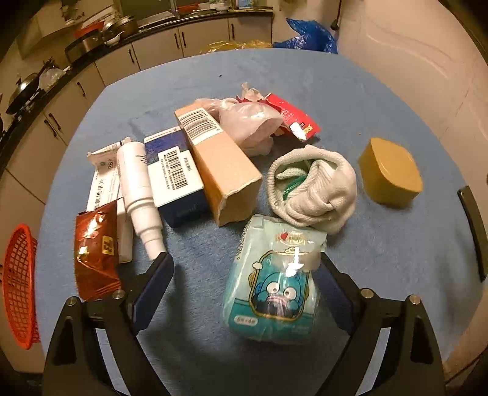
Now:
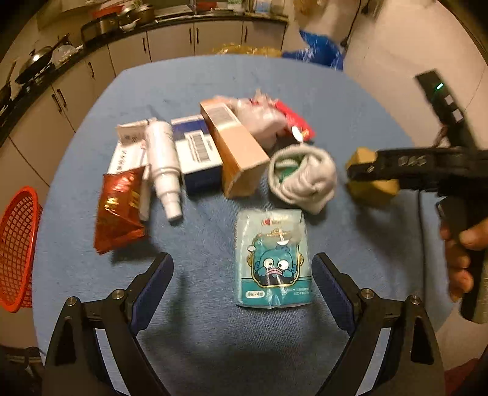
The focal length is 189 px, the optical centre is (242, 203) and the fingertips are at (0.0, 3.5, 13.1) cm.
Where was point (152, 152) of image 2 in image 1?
[123, 182]
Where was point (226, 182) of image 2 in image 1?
[213, 207]
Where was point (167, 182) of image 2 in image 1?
[144, 216]
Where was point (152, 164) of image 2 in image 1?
[125, 197]
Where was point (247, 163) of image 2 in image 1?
[231, 186]
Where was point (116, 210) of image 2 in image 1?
[88, 260]
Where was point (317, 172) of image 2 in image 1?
[333, 183]
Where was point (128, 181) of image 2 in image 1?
[97, 224]
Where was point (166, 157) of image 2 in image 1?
[139, 186]
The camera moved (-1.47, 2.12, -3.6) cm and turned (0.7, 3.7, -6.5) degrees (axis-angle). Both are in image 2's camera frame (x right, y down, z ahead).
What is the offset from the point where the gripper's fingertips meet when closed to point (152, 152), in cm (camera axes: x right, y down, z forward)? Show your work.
In image 1: (123, 182)
Lens distortion: too large to triangulate
Depth by eye ~ 15.6 cm
Right of the camera ~ -8.4 cm
Down from the camera ~ -4.8 cm
Offset = (right, down, depth) - fingertips = (-8.4, -4.8, 15.6) - (0.0, 3.5, 13.1) = (-8.4, -8.3, 2.5) cm
Would closing now pinch that exact spot? no
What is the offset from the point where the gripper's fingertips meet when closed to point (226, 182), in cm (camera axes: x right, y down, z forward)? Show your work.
In image 1: (213, 207)
Lens distortion: small
Corrected for the turn = (213, 207) rotated by (-0.7, -3.7, 6.5) degrees = (200, 205)
Disparity in x = 200 - 226 = -26 px
Pixels from centre = 200 - 242 = -42 px
Depth = (focal length * move right - pixels from centre * move ahead) / disparity = (189 * (-1.47) - (-42) * (-3.6)) / (-26) = (-277.83 - 151.2) / (-26) = -429.03 / (-26) = 16.5 cm
Right of the camera = (x - centre x) * depth / focal length = (226 - 242) * 16.5 / 189 = -1.4 cm
Down from the camera = (y - centre y) * depth / focal length = (182 - 203) * 16.5 / 189 = -1.8 cm
Offset = (right, down, depth) - fingertips = (-1.4, -1.8, 16.5) - (0.0, 3.5, 13.1) = (-1.4, -5.3, 3.4) cm
Would closing now pinch that exact spot? no
